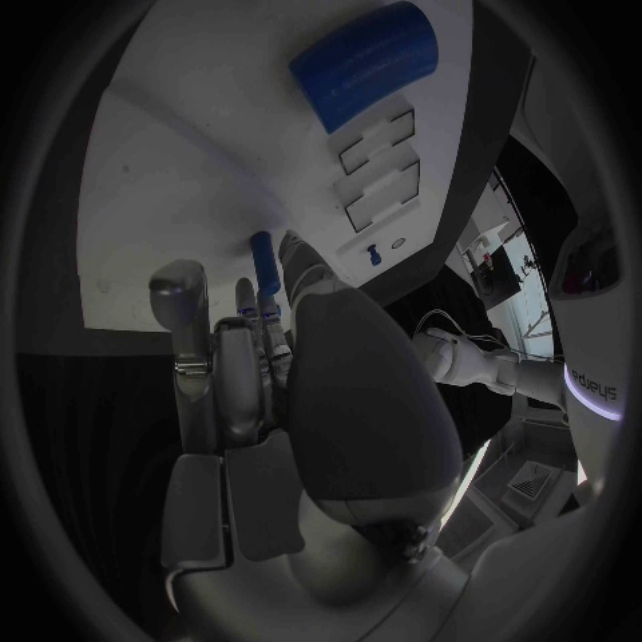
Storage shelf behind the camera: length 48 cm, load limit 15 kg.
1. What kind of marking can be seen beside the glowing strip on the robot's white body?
There is dark lettering that looks like the word "sharpa", appearing upside down.
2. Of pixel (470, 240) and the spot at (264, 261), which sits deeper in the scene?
pixel (470, 240)
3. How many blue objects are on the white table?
Three
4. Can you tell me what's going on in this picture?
A robot hand reaches over a white table and holds a slim blue cylinder, with other blue pieces nearby and another robotic hand and part of a robot's body off to the right.
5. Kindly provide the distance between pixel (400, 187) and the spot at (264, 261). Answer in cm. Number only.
11.6
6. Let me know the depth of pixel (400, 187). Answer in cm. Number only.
12.1
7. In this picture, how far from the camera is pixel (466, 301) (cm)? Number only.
116.8
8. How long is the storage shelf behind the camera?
The storage shelf is 48 cm long.
